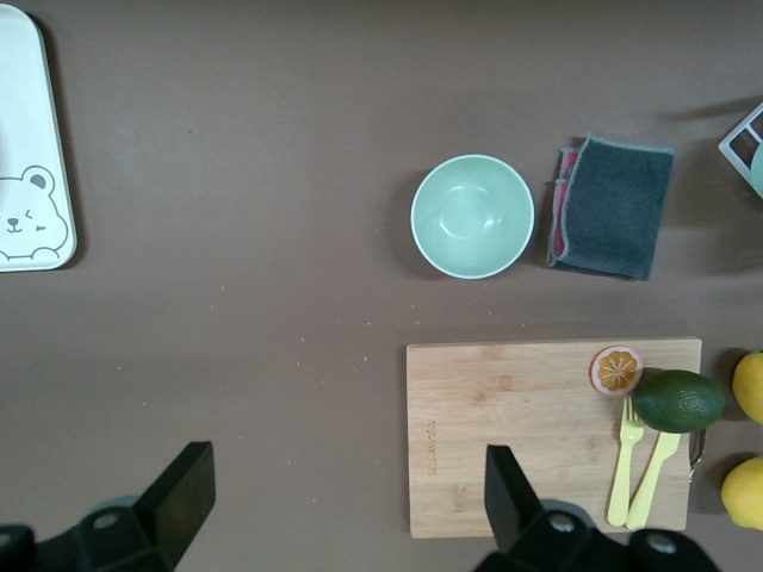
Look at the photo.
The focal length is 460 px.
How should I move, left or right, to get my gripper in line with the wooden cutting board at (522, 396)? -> right
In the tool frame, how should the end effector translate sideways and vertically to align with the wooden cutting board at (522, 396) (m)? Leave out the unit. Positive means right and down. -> [0.169, 0.102]
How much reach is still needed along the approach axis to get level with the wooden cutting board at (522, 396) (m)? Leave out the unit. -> 0.342
